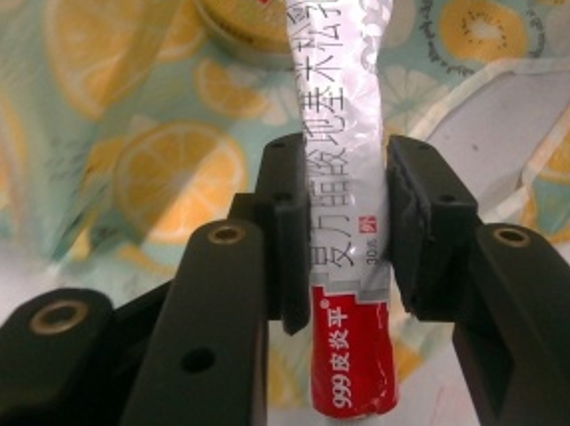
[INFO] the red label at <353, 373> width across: 0.7in
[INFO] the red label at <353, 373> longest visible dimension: 1.0in
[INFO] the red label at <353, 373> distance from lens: 3.5in
